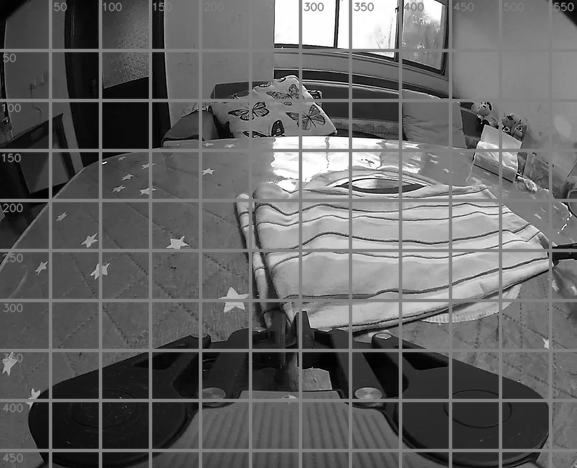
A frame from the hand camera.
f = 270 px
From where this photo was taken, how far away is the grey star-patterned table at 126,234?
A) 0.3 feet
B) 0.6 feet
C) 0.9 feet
C
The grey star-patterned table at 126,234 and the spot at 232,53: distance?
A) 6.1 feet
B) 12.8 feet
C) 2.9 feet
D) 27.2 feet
A
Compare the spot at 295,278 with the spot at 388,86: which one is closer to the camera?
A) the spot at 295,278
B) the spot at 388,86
A
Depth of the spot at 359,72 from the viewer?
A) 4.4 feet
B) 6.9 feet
B
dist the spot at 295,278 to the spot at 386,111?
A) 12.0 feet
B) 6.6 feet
B
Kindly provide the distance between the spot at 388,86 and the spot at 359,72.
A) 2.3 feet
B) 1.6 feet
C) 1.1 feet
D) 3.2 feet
C
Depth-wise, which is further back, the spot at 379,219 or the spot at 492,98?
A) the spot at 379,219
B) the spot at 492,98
B
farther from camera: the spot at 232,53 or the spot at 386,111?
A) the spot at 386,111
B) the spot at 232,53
A
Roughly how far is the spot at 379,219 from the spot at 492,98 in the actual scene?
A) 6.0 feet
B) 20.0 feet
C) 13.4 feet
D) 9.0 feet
D
